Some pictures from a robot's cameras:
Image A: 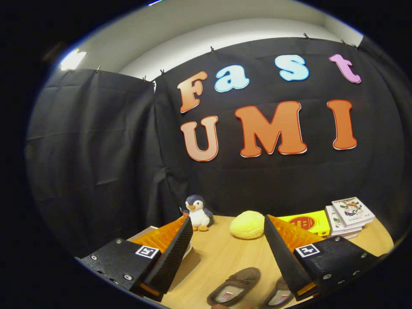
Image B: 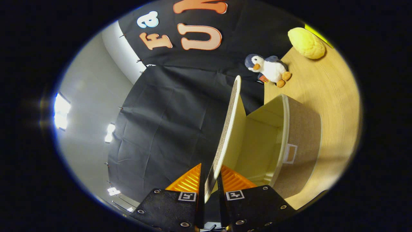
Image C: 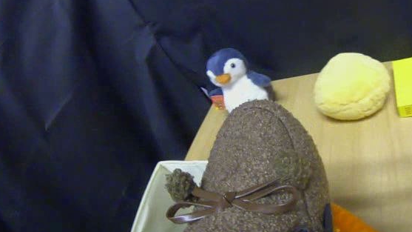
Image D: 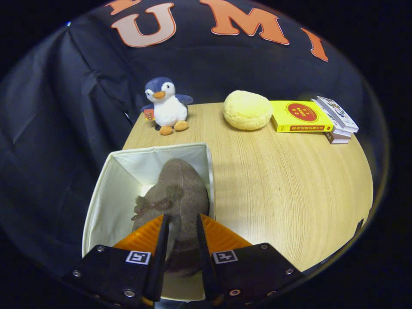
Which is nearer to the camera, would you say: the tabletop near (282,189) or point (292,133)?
The tabletop near (282,189).
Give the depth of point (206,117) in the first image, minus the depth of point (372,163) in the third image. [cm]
54.6 cm.
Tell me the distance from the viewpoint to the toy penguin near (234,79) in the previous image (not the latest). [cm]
57.2 cm.
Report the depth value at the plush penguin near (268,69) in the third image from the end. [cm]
36.9 cm.
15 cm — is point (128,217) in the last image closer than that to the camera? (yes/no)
No.
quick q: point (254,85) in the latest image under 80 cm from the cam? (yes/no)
Yes.
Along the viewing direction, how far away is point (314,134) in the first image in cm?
55.6 cm.
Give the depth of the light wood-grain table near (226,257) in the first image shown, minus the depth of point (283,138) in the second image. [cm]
25.4 cm.
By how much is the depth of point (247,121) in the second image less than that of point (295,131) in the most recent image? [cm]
9.2 cm.
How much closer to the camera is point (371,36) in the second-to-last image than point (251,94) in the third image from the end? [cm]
35.4 cm.
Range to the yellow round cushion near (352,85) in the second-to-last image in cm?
39.4 cm.
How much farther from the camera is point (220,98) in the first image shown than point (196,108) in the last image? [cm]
25.2 cm.
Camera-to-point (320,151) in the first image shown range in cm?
54.8 cm.
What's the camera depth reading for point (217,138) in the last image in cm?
45.8 cm.
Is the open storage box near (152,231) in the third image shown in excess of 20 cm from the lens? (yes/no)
Yes.
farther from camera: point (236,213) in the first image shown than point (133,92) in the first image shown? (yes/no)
No.
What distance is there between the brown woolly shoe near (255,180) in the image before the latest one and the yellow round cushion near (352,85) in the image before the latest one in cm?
37.8 cm.
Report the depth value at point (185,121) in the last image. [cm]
48.1 cm.
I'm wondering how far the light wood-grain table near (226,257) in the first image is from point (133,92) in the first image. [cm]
148.0 cm.
